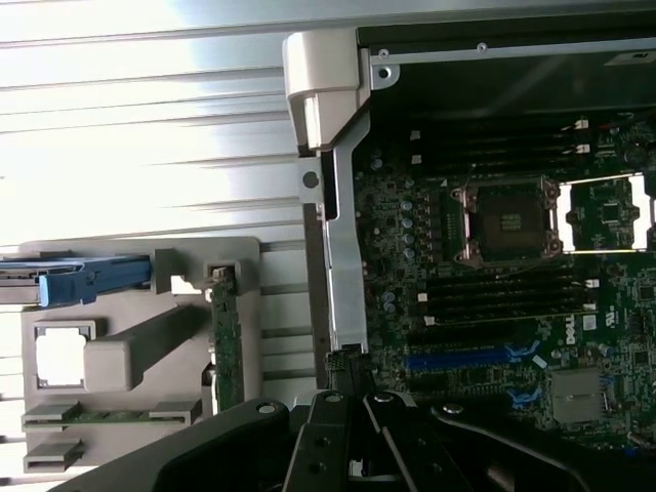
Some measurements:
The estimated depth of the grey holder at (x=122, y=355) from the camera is 9 inches.
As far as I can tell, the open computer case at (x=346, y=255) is 8 inches from the camera.
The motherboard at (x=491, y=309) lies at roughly 14 inches from the camera.
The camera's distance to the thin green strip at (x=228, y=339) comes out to 12 inches.
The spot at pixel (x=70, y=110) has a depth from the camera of 14 inches.
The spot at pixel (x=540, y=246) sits 14 inches from the camera.
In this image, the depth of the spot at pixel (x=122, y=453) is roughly 14 inches.
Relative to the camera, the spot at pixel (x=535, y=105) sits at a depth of 13 inches.
